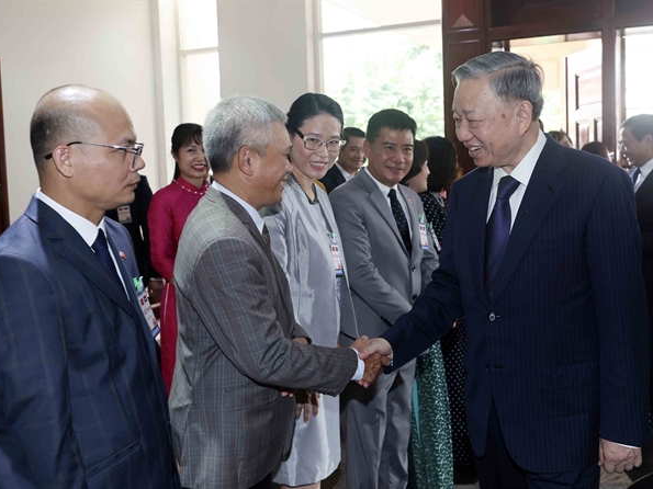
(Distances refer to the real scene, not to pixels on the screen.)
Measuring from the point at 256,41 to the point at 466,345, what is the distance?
7.12 m

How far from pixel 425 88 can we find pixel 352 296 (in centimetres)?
580

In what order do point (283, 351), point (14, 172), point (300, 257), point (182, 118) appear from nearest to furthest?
point (283, 351), point (300, 257), point (14, 172), point (182, 118)

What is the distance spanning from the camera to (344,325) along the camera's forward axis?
278 cm

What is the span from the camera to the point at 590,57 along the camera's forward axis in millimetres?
5852

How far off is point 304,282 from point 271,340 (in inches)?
33.6

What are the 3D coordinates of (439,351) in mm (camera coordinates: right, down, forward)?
(524, 496, 3158)

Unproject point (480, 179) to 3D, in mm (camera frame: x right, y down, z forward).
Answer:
(441, -187, 1955)

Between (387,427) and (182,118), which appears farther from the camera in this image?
(182,118)

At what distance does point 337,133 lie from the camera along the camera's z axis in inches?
107

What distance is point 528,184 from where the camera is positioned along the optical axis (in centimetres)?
176

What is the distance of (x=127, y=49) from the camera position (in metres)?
8.79

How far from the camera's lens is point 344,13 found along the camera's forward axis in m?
8.54

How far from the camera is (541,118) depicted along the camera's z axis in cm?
573

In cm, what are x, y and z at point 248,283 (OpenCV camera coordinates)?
(-19, 9, 161)

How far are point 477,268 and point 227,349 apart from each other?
703mm

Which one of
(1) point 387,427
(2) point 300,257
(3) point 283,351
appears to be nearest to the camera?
(3) point 283,351

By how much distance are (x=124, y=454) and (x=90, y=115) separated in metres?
0.69

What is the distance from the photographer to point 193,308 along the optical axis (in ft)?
5.52

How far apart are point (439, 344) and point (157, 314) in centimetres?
398

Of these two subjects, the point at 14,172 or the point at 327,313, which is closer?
the point at 327,313

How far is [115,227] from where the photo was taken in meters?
1.67
